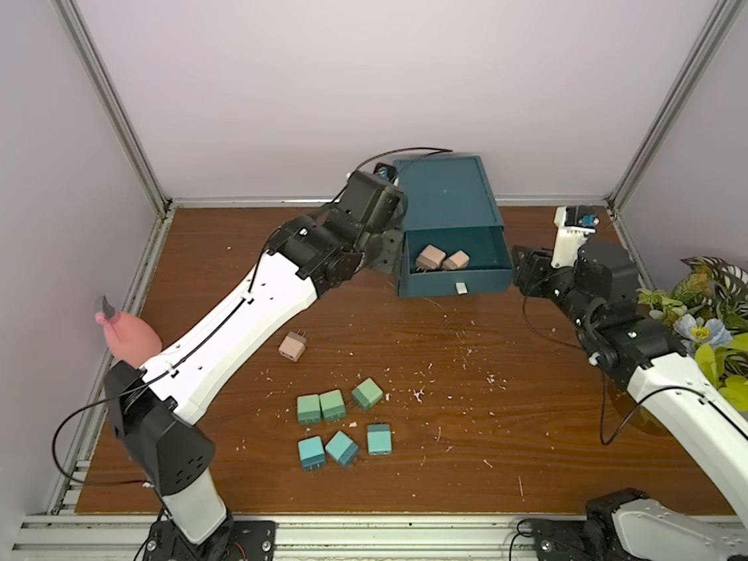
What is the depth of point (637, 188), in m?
1.194
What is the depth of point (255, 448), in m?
0.855
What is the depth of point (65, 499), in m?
0.824
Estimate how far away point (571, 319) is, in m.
0.636
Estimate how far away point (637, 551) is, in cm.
60.6
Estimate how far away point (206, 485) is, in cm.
58.2
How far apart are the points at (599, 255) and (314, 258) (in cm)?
35.0
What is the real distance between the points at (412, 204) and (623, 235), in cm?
65.0
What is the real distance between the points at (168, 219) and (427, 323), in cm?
71.7
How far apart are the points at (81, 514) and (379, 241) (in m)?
0.682
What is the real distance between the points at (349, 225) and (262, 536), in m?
0.545
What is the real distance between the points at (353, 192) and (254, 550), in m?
0.592
